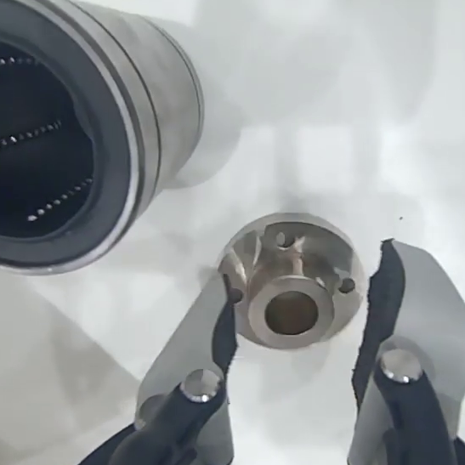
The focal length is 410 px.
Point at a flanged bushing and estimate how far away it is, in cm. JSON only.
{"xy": [291, 270], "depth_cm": 12.4}
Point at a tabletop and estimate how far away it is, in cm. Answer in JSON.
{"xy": [391, 14], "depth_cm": 11.5}
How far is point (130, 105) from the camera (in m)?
0.07
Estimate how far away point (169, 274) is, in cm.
15.8
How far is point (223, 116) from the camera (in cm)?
13.0
